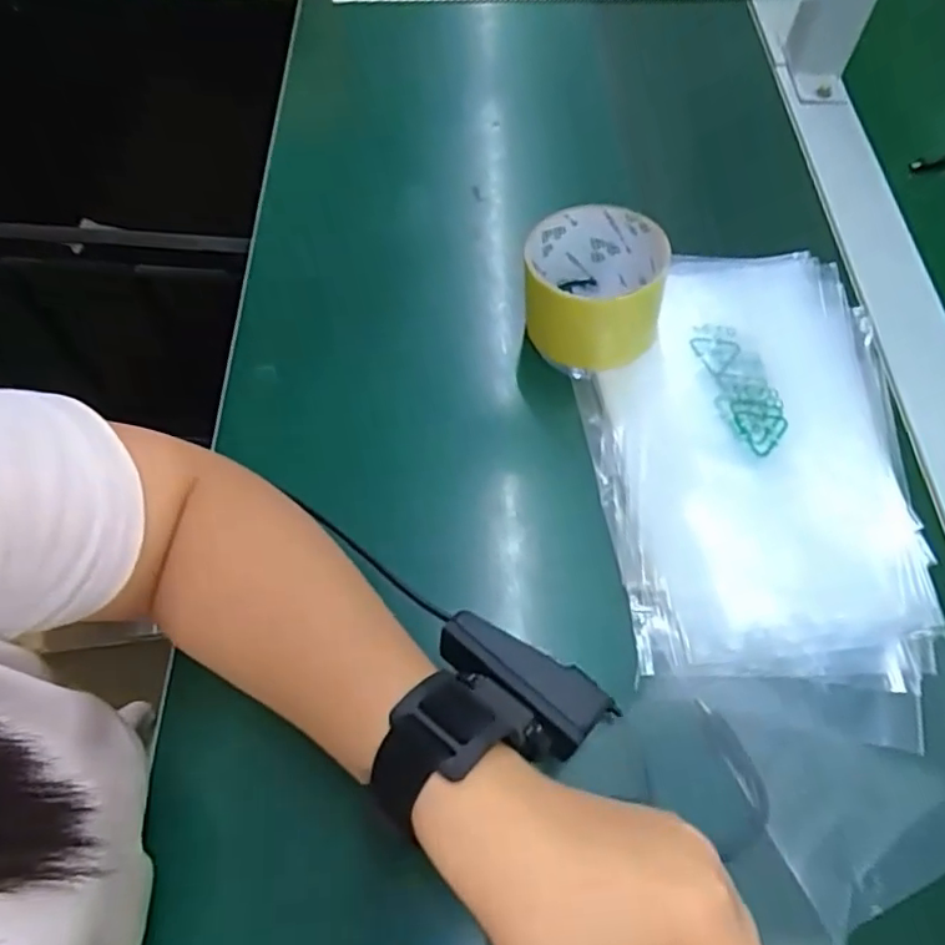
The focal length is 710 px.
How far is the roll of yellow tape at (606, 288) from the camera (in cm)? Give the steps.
Edge pixels: (597, 204), (597, 372)
True size ~ 10.0 cm
Apparent size = 372 - 204 = 168 px
Distance from the camera = focal length * true size / apparent size = 710 * 10.0 / 168 = 42.3 cm
